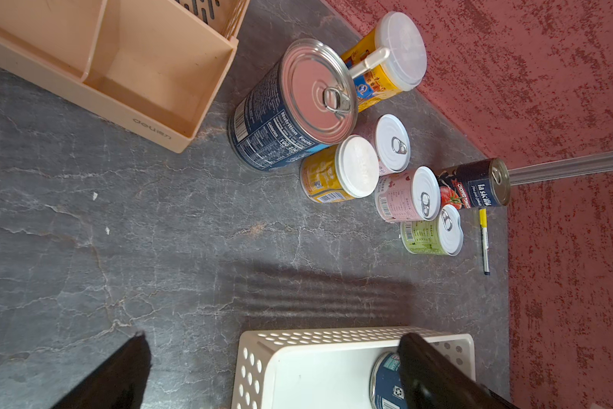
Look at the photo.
For the fingers to point straight at the beige file organizer at <34, 34>, how much horizontal and vertical travel is needed? Answer in a sentence.
The offset is 17 cm left and 10 cm up.

How do I get my jaws over to the blue-labelled can at <295, 116>? Need all three directions. Answer in a sentence.
The move is 2 cm right, 5 cm up and 15 cm forward.

Distance the end effector must still advance to draw level with the yellow can at <339, 174>? Tell me briefly.
About 20 cm.

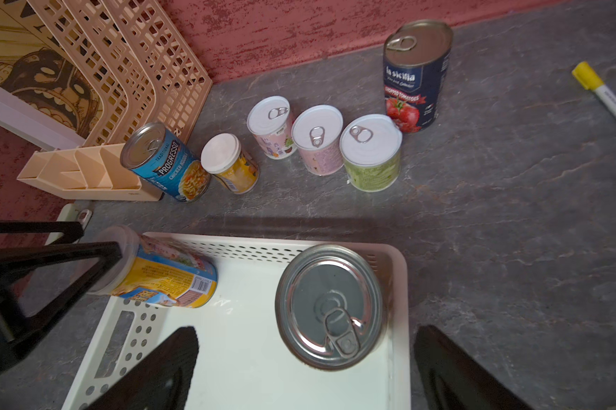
For the fingers to point straight at the basket at <251, 382>, how much horizontal and vertical travel is needed? Answer in a sentence.
The offset is 6 cm left and 21 cm down.

Distance the end effector must still advance to draw level with the basket at <251, 382>? Tell me briefly.
About 10 cm.

